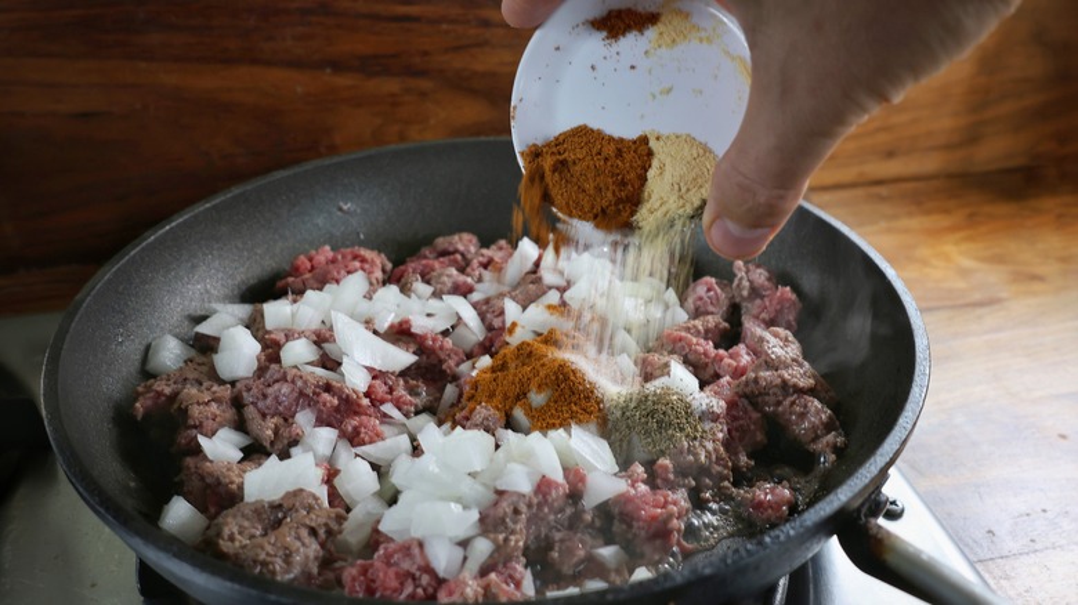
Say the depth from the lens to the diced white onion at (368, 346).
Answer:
45.0 cm.
